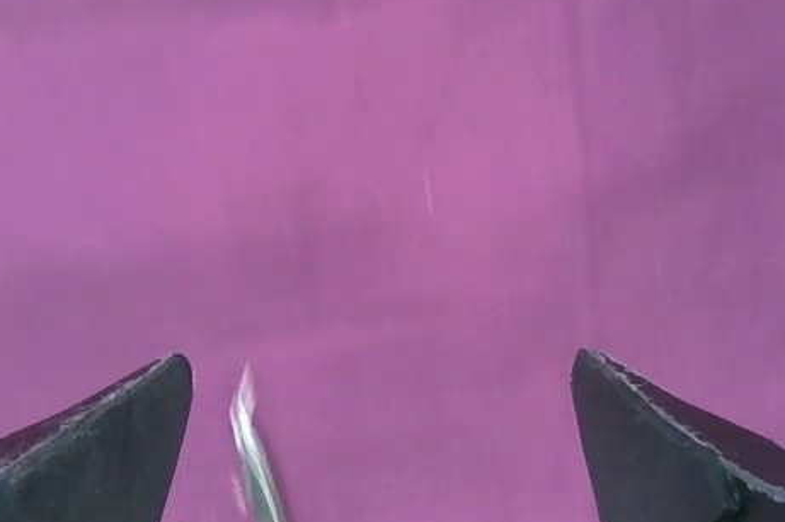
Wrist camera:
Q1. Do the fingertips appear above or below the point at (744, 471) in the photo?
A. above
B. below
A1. A

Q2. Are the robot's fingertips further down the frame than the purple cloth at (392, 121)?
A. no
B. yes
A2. B

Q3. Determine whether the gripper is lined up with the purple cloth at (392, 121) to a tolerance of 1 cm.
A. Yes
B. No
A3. B

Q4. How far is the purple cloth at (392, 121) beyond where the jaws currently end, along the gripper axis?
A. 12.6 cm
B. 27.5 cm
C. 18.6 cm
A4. A

